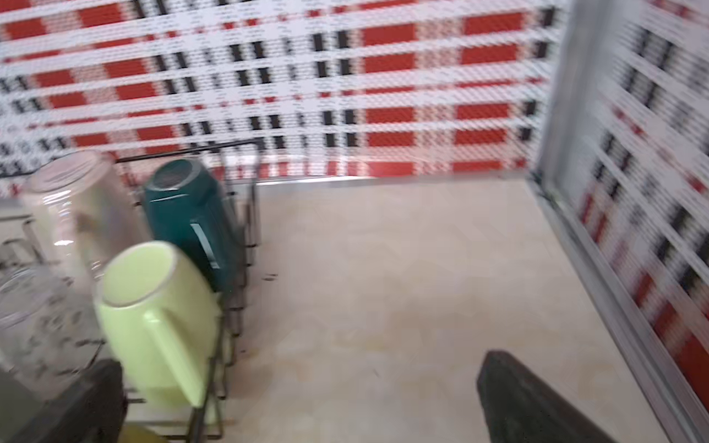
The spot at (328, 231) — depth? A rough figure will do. about 455 mm
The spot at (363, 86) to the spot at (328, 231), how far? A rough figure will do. about 184 mm
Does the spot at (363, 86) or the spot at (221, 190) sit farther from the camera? the spot at (363, 86)
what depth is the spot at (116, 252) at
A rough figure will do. about 351 mm
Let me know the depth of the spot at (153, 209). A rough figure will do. about 306 mm
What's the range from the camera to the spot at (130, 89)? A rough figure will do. about 478 mm
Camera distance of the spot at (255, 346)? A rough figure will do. about 351 mm
